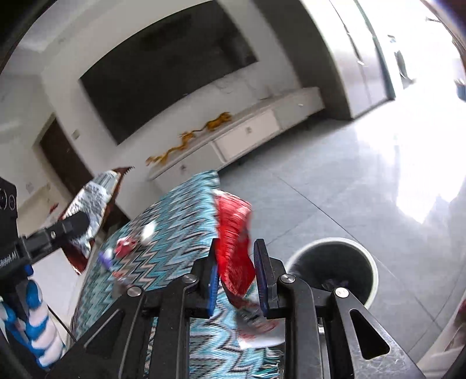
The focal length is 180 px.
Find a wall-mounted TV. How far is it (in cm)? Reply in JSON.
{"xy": [186, 50], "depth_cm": 115.6}
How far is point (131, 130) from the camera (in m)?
1.349
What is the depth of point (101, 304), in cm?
31.3
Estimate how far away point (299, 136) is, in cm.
153.4
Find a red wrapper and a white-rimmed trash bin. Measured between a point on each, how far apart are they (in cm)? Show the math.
Red wrapper: pixel (236, 273), depth ≈ 10.0 cm
White-rimmed trash bin: pixel (329, 263), depth ≈ 45.2 cm
Offset in the image plane ≈ 30.8 cm
Depth offset = 45.2 - 10.0 = 35.2 cm
Total distance = sqrt(offset in the image plane^2 + depth offset^2) = sqrt(30.8^2 + 35.2^2) = 46.8 cm
